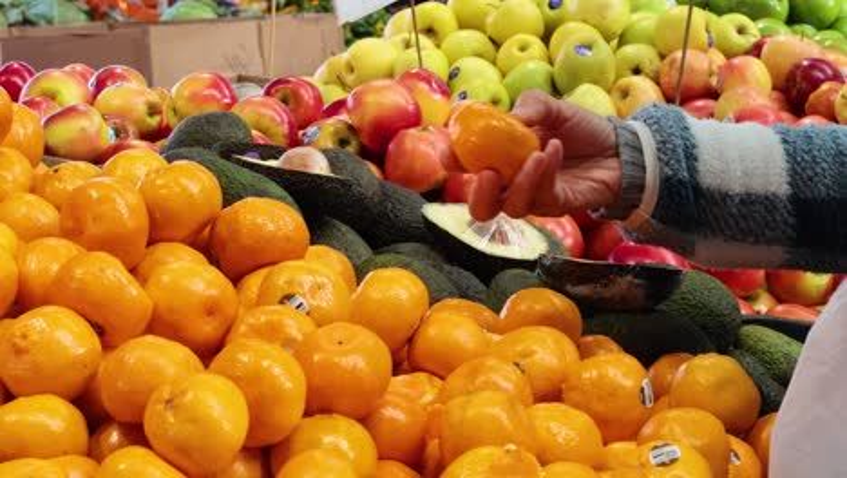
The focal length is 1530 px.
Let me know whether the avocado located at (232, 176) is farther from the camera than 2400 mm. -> No.
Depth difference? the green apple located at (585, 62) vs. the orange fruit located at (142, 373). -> 995 mm.
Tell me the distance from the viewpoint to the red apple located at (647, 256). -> Maybe 1435 mm.
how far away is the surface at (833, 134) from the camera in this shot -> Around 947 mm.
